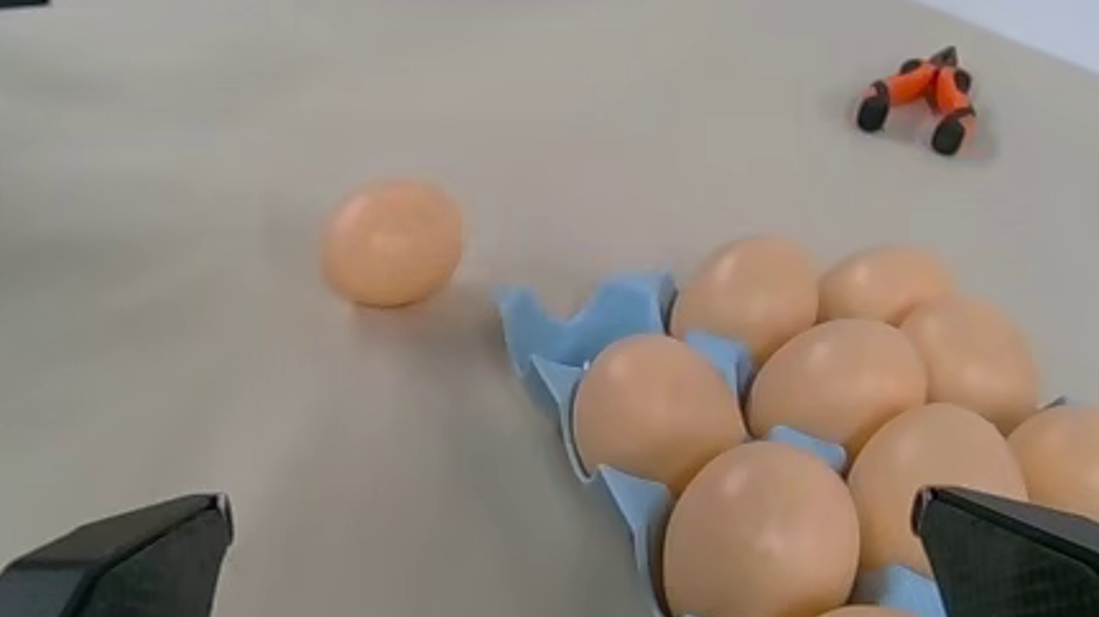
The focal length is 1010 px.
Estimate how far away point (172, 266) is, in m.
0.34
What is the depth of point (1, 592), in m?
0.07
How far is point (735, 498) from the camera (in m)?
0.21
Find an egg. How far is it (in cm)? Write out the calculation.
Pixel: (391, 246)
Opposite edges: (322, 246), (462, 246)
Size in the image = 462 − 322 = 140 px
Real size ≈ 4.4 cm
Depth = focal length × real size / size in the image = 1010 × 4.4 / 140 = 31.7 cm
